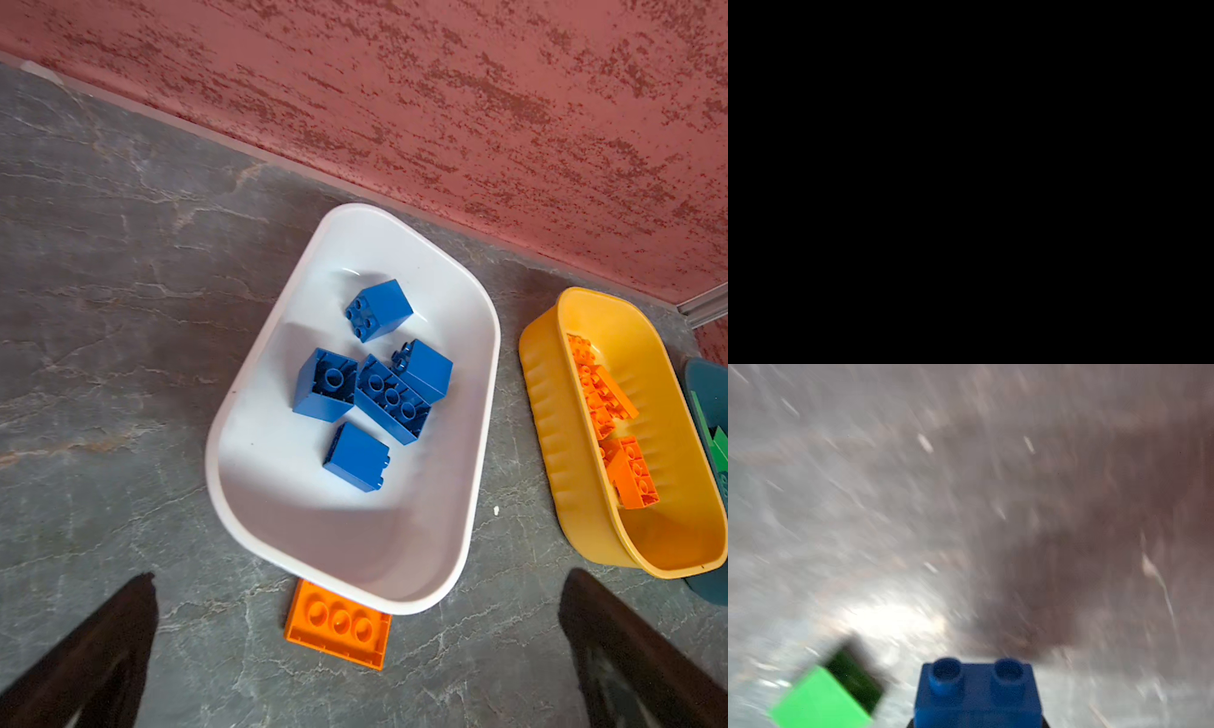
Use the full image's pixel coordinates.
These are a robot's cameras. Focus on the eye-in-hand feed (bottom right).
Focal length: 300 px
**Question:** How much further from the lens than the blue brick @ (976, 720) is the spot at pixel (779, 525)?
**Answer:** around 5.3 centimeters

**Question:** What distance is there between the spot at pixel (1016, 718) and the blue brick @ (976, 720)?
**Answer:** around 1.0 centimeters

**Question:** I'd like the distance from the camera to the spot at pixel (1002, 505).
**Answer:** around 11.4 centimeters

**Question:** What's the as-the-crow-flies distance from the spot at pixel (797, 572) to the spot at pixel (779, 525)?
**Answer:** around 2.0 centimeters

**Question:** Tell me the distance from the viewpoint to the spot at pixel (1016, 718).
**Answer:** around 7.2 centimeters

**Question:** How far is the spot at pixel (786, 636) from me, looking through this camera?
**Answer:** around 13.5 centimeters

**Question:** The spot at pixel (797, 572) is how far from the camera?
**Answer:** around 12.9 centimeters

